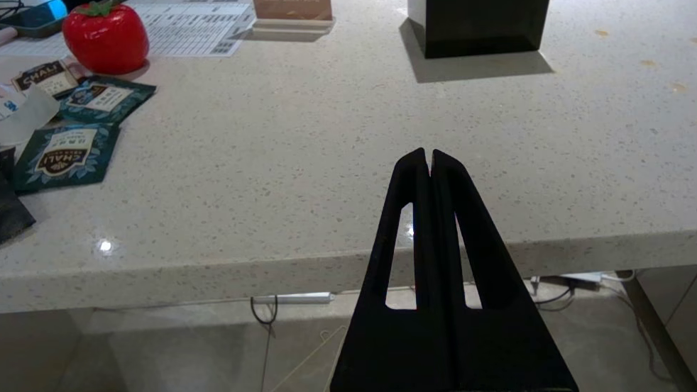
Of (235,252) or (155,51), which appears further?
(155,51)

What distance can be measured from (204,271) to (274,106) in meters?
0.189

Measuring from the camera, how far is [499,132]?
379 mm

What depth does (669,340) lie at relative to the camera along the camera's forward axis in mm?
1169

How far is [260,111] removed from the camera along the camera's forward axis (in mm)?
424

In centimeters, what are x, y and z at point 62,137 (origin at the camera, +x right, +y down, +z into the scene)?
(-21.2, -4.3, 36.3)

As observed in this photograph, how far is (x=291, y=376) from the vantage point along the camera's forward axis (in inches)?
49.28

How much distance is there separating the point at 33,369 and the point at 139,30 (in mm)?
1167

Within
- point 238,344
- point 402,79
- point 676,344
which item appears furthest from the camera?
point 238,344

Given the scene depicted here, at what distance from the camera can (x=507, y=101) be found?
418mm

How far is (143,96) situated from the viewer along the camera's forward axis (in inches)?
16.91

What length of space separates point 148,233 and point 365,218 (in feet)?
0.465

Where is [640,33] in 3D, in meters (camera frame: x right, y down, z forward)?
(0.337, -0.188, 0.503)

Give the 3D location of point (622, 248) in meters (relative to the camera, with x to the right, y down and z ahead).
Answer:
(0.173, 0.033, 0.278)

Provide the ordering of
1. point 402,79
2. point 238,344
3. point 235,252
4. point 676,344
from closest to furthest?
1. point 235,252
2. point 402,79
3. point 676,344
4. point 238,344

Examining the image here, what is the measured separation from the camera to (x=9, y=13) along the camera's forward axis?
23.95 inches

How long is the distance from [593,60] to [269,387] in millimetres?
1109

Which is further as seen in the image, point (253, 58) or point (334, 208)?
point (253, 58)

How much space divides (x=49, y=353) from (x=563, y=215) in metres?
1.443

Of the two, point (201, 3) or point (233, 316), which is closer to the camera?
point (201, 3)

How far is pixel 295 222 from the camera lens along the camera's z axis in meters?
0.314

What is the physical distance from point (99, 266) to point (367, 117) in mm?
231

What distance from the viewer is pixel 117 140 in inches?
15.74
